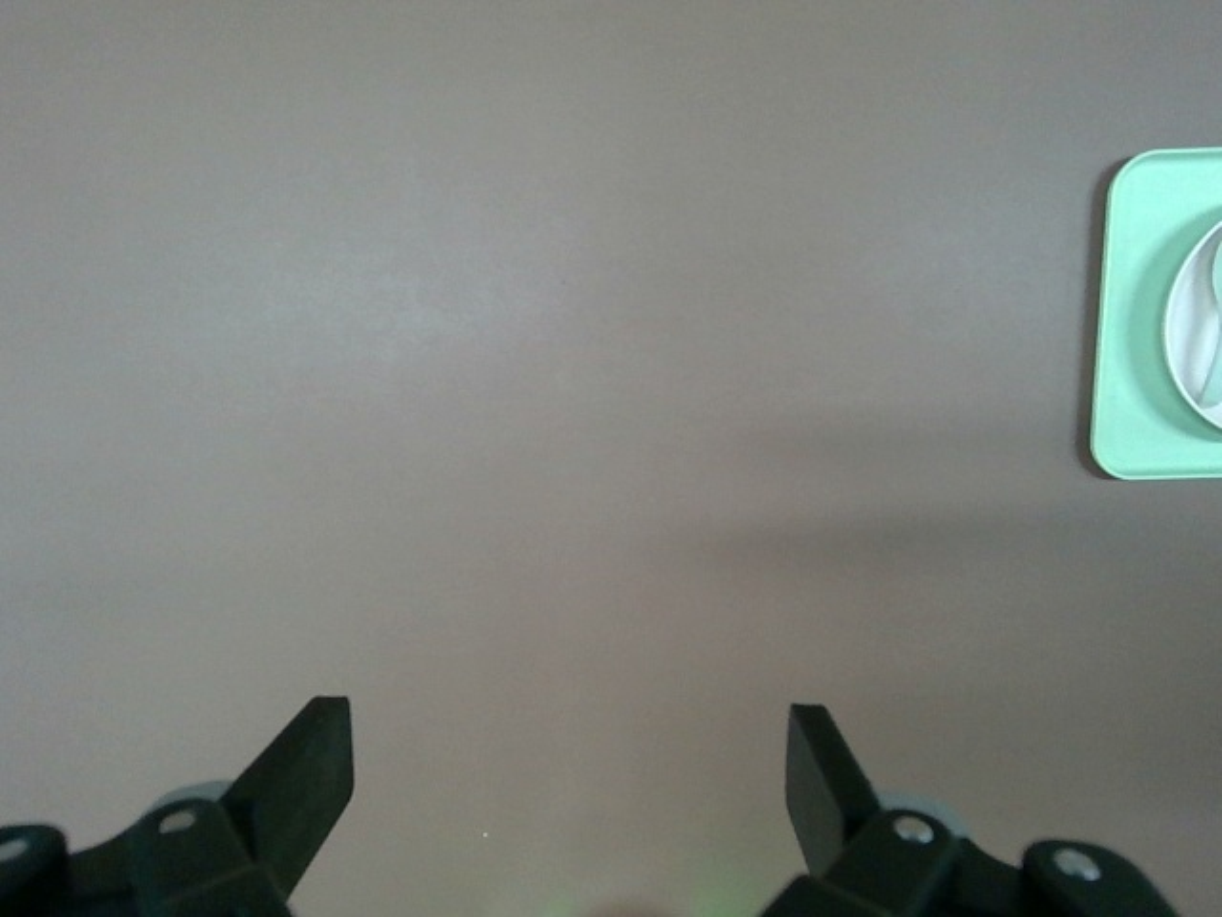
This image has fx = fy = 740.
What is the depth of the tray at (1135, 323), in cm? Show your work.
Physical span: about 26.6 cm
Opposite edges: (1156, 151), (1156, 478)
Span in the image = 478 - 151 = 327 px
Depth = focal length * physical span / span in the image = 740 * 26.6 / 327 = 60.2 cm
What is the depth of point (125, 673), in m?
0.670
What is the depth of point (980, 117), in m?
0.591
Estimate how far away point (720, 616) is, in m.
0.654
